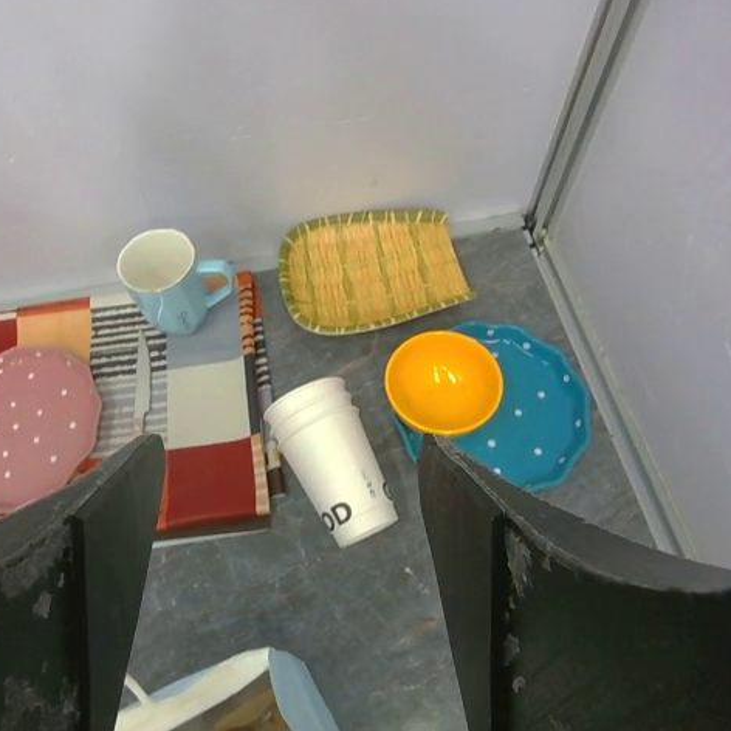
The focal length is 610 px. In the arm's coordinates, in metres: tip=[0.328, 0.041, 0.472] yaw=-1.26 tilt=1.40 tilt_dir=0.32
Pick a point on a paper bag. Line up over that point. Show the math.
Paper bag: at (285, 699)
Spot straight below the gripper: (350, 643)
Offset right in the picture ≈ -0.028 m
Offset up in the picture ≈ -0.049 m
Picture right, in the arm's axes = (cos(yaw), sin(yaw)) = (cos(-1.26), sin(-1.26)) = (0.306, -0.952)
Picture up, in the arm's axes = (-sin(yaw), cos(yaw)) = (0.952, 0.306)
Move = offset right * picture right + offset up * picture up = -0.028 * (0.306, -0.952) + (-0.049) * (0.952, 0.306) = (-0.055, 0.012) m
Target = tip + move = (0.328, 0.041) + (-0.055, 0.012) = (0.273, 0.053) m
Length of the move = sqrt((-0.055)^2 + 0.012^2) = 0.056 m
Already lined up (within 0.02 m)? 0.056 >= 0.02, so no
